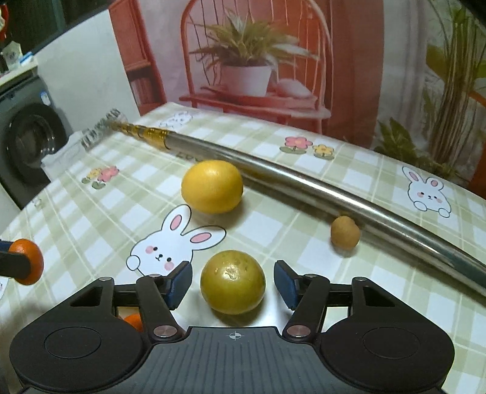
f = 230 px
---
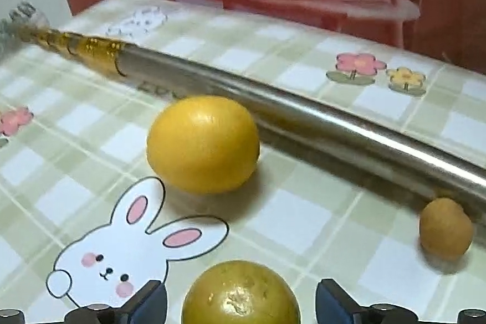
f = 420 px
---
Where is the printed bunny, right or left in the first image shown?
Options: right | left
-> left
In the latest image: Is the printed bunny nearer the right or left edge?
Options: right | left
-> left
